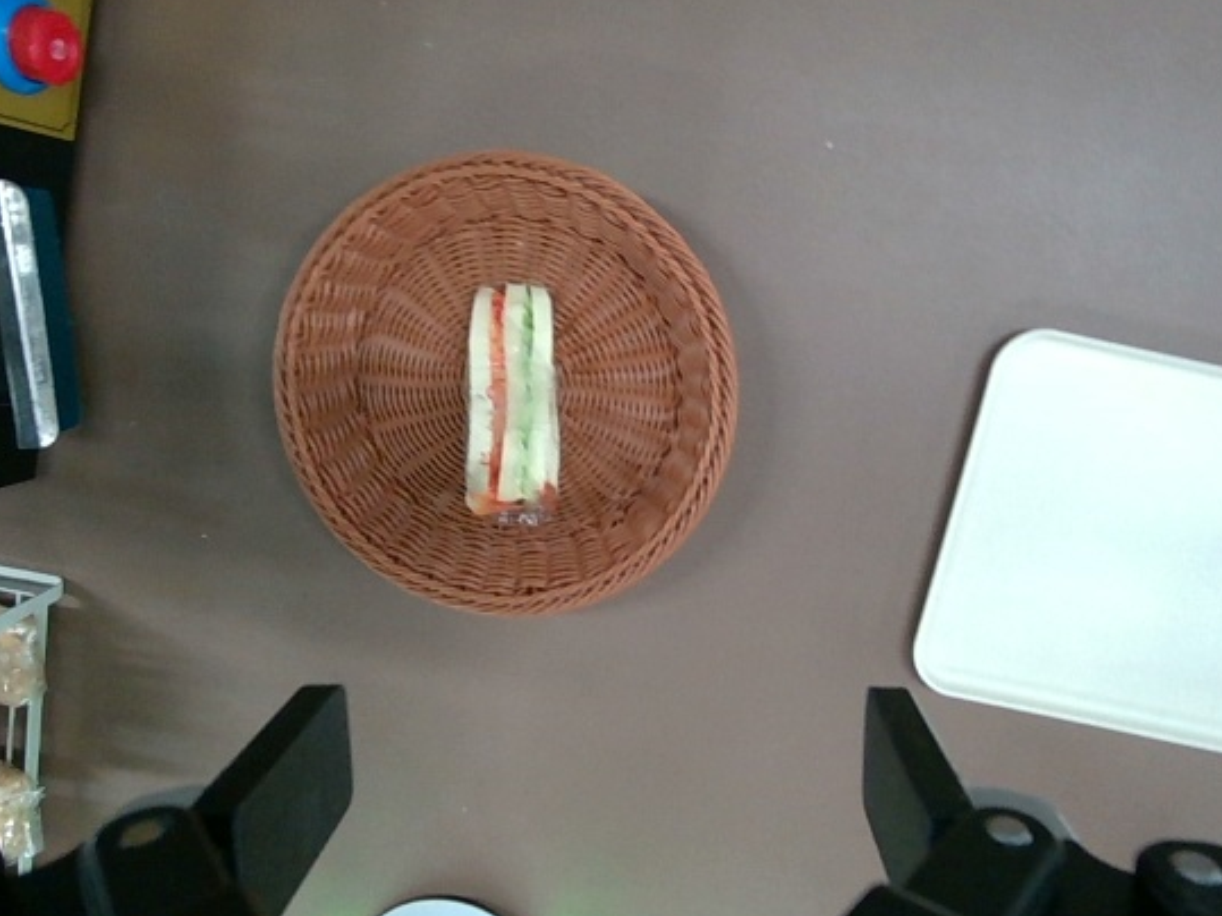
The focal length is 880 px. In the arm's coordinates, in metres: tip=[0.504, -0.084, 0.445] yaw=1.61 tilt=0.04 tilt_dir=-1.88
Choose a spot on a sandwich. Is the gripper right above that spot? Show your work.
Sandwich: at (513, 397)
Spot straight below the gripper: (683, 400)
Offset right in the image: about -0.097 m
Offset up in the image: about 0.012 m
Image right, in the arm's axes = (cos(yaw), sin(yaw)) = (cos(1.61), sin(1.61)) = (-0.039, 0.999)
Image up, in the arm's axes = (-sin(yaw), cos(yaw)) = (-0.999, -0.039)
Move = offset right * image right + offset up * image up = -0.097 * (-0.039, 0.999) + 0.012 * (-0.999, -0.039) = (-0.008, -0.097) m
New position = tip + move = (0.504, -0.084) + (-0.008, -0.097) = (0.496, -0.181) m
Length of the move = sqrt((-0.008)^2 + (-0.097)^2) = 0.097 m
Lined up (within 0.02 m)? 0.097 >= 0.02, so no
